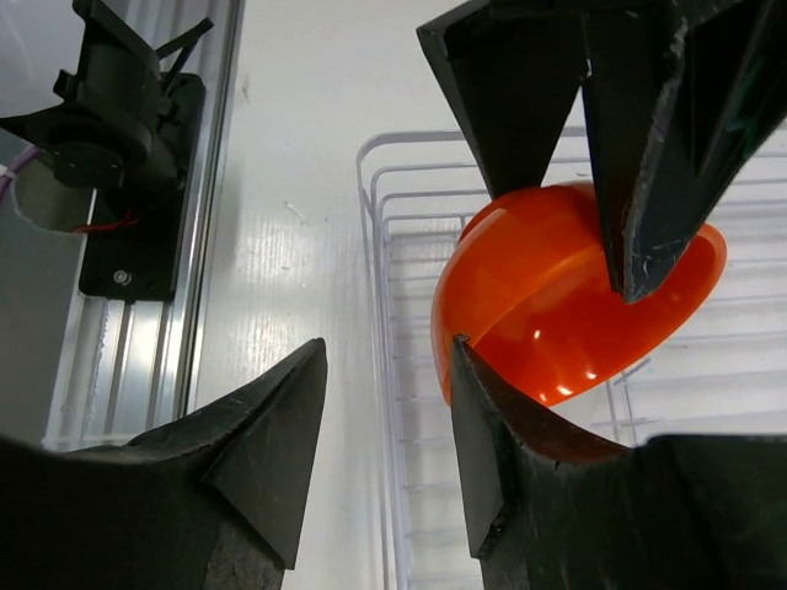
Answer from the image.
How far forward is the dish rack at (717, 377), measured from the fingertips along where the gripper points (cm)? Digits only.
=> 11.4
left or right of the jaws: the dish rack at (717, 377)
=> right
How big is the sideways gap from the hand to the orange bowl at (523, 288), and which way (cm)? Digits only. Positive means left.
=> -3.8
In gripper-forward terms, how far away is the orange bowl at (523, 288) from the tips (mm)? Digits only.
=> 6
